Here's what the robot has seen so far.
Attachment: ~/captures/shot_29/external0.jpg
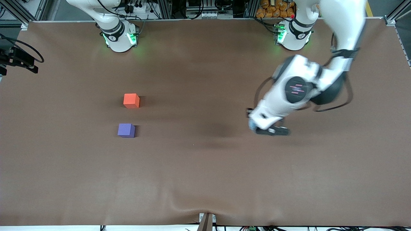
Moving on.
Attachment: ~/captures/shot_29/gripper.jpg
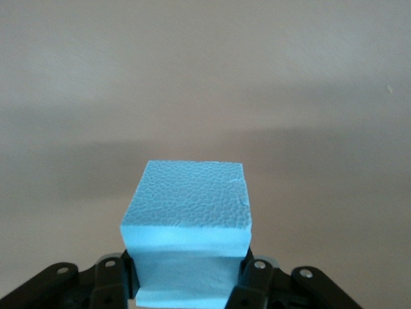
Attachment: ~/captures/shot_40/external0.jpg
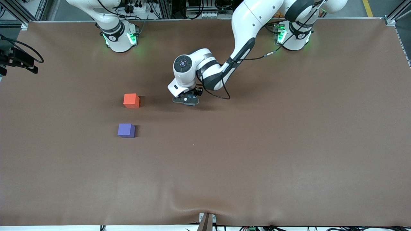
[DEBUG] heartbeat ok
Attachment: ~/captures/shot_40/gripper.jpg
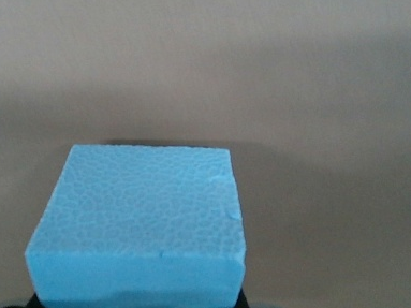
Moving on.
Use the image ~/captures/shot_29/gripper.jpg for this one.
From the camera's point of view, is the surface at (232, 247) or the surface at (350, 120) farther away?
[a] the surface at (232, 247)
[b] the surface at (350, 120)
[b] the surface at (350, 120)
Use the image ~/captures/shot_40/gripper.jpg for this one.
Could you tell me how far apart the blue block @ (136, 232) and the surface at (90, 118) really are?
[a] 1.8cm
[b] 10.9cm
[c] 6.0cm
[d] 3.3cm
[c] 6.0cm
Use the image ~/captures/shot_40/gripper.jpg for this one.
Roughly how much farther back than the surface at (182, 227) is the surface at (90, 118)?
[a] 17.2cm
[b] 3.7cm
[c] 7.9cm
[b] 3.7cm
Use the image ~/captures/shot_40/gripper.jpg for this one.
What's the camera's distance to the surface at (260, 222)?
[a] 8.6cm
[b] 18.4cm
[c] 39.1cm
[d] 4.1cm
[b] 18.4cm
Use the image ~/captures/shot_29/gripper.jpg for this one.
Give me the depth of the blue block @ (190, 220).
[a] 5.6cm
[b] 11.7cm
[b] 11.7cm
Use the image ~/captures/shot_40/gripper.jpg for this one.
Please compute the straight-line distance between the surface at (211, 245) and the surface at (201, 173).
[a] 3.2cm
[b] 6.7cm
[a] 3.2cm
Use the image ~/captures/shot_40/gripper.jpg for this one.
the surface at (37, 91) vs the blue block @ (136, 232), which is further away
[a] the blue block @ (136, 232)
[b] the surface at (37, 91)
[b] the surface at (37, 91)
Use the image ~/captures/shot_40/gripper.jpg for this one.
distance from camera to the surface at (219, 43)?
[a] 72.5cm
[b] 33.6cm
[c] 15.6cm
[c] 15.6cm
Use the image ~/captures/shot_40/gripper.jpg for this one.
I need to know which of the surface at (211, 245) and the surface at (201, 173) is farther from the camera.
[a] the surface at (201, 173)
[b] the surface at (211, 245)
[a] the surface at (201, 173)
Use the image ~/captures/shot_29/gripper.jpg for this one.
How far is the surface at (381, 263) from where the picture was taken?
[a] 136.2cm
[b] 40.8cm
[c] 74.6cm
[b] 40.8cm
